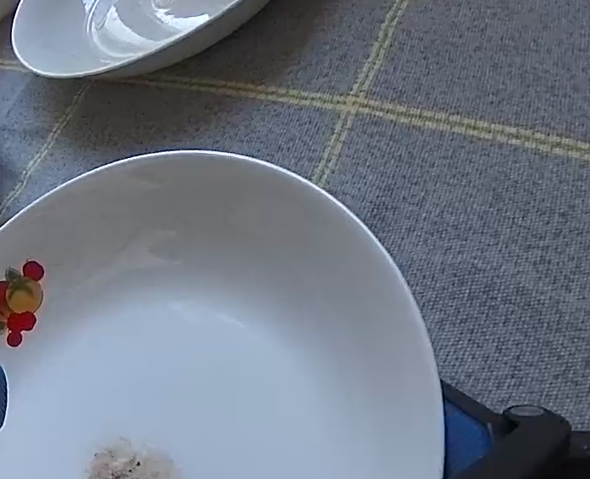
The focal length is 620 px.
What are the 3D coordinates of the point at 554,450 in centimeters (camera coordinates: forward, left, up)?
(8.4, -3.9, -3.1)

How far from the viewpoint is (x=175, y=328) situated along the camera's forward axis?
0.537ft

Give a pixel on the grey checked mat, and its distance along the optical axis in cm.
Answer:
(560,117), 20.4 cm

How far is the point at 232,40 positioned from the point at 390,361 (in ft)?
0.67

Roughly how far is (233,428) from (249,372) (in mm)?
14

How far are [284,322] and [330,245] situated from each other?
0.92 inches

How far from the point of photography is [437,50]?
23.8cm

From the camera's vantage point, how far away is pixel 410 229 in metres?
0.20

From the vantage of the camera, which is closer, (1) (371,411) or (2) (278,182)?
(1) (371,411)

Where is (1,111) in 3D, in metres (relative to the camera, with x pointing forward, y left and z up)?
(0.327, 0.166, 0.073)

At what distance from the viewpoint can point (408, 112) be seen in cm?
22.7

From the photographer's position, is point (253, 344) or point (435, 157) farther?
point (435, 157)

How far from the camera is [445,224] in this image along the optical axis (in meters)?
0.20

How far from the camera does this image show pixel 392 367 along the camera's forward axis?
12.2 cm

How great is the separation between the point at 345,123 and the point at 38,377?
0.462ft

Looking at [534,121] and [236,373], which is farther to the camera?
[534,121]

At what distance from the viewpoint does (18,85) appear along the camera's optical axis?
0.33 m

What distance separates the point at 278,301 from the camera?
15.2 centimetres
